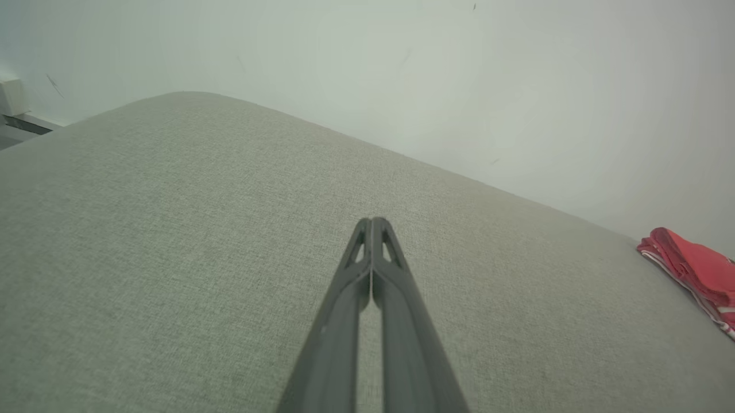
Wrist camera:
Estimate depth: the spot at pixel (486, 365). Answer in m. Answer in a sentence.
Measured from the camera, the spot at pixel (486, 365) is 0.195 meters away.
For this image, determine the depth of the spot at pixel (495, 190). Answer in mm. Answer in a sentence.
Looking through the camera, the spot at pixel (495, 190) is about 451 millimeters away.
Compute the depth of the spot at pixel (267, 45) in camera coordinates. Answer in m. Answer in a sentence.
The spot at pixel (267, 45) is at a depth of 0.530 meters.
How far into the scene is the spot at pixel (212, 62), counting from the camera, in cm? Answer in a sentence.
The depth of the spot at pixel (212, 62) is 55.3 centimeters.
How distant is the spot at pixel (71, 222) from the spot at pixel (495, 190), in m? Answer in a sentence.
The distance of the spot at pixel (495, 190) from the spot at pixel (71, 222) is about 0.499 meters.
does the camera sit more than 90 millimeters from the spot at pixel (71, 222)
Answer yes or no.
yes
